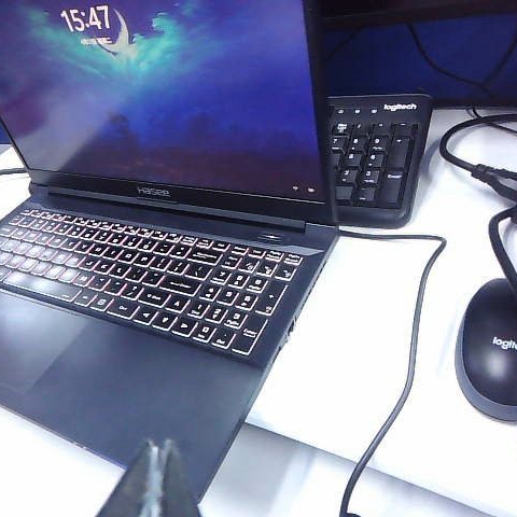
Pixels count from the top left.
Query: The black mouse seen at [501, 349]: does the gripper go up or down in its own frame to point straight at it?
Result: down
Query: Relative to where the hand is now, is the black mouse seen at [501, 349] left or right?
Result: right
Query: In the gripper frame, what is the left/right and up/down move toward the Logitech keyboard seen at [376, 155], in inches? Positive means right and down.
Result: [6.2, 2.8]
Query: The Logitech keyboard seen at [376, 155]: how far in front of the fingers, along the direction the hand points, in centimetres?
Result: 36.7
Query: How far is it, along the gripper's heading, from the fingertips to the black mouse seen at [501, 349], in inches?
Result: 5.7
